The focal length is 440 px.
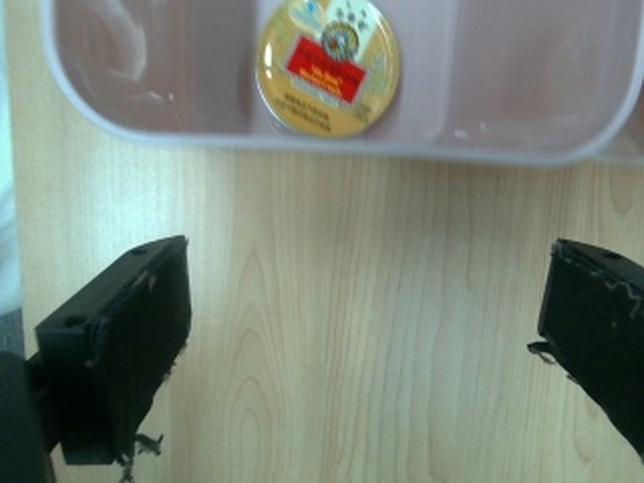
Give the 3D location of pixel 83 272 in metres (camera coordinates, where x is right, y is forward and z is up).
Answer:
(-0.131, 0.240, -0.017)

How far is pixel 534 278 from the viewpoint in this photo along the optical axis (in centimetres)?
26.5

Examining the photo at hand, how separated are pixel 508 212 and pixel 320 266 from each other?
114 millimetres

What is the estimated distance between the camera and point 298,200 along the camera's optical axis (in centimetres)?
24.4

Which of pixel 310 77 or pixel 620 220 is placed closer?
pixel 310 77

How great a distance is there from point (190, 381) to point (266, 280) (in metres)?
0.08

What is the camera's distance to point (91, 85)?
22.1cm

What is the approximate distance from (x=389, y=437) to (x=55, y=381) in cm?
25.1

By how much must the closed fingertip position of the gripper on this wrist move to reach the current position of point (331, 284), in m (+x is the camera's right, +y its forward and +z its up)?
(-0.003, 0.142, -0.019)

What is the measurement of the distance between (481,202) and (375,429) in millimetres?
154

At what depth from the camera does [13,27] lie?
0.710 ft

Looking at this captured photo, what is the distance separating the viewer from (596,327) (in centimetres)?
7.9

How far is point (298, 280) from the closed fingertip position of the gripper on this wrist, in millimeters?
142

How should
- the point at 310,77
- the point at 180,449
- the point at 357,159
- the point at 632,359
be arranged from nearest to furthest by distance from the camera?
the point at 632,359 → the point at 310,77 → the point at 357,159 → the point at 180,449

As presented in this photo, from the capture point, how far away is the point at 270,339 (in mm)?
257

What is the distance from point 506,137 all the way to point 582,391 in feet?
0.57

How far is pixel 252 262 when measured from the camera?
0.25 meters

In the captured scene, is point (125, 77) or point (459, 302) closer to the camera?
point (125, 77)

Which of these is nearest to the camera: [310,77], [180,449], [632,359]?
[632,359]

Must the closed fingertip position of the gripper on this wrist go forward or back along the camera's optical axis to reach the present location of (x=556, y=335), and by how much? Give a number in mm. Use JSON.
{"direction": "back", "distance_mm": 22}

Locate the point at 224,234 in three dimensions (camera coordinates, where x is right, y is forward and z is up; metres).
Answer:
(-0.054, 0.243, 0.004)

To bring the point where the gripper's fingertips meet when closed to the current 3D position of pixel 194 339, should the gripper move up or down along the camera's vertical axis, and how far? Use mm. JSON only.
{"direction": "down", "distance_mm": 50}

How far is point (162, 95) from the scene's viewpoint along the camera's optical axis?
22.6cm

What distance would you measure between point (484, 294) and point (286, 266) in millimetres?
120

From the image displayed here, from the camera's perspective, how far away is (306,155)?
24.0 centimetres

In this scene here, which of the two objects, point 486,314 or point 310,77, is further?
point 486,314

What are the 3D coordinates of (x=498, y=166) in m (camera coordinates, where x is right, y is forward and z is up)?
(0.101, 0.251, 0.043)
